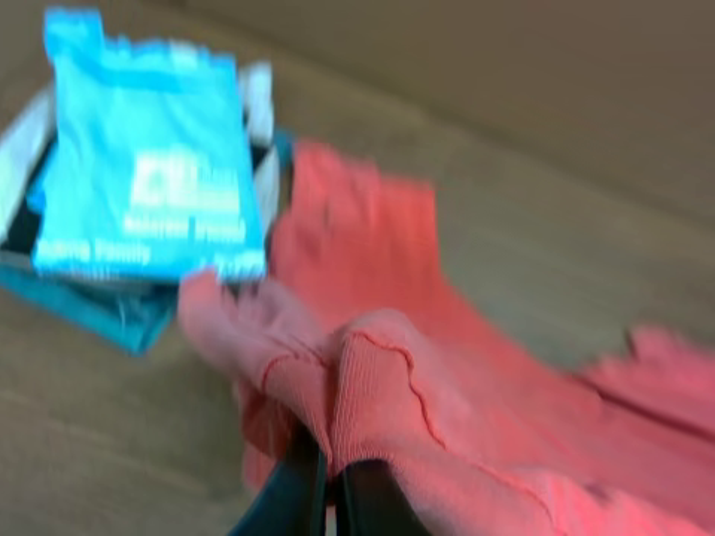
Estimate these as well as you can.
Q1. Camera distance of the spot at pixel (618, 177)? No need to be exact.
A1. ~66cm.

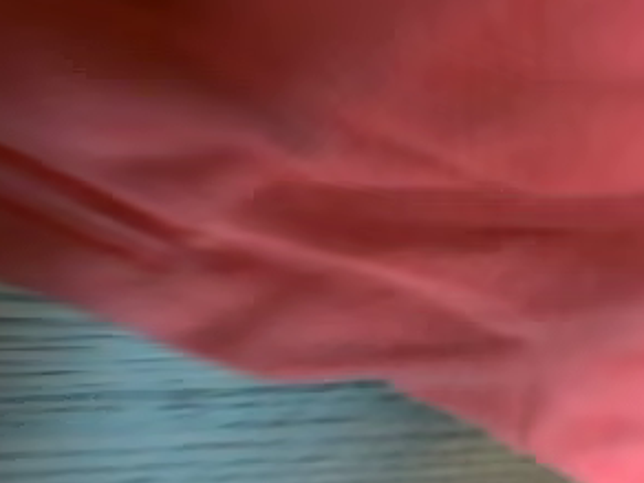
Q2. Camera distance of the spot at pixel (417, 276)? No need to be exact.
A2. ~13cm.

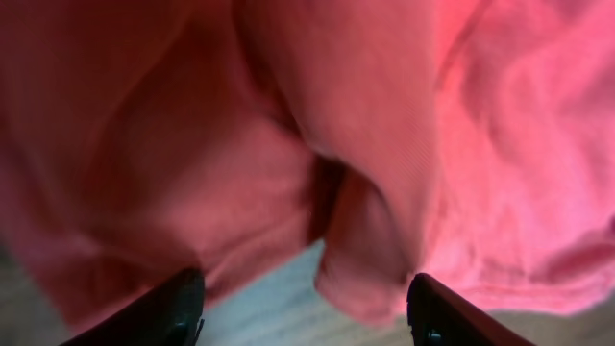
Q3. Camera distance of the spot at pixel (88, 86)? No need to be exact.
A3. ~7cm.

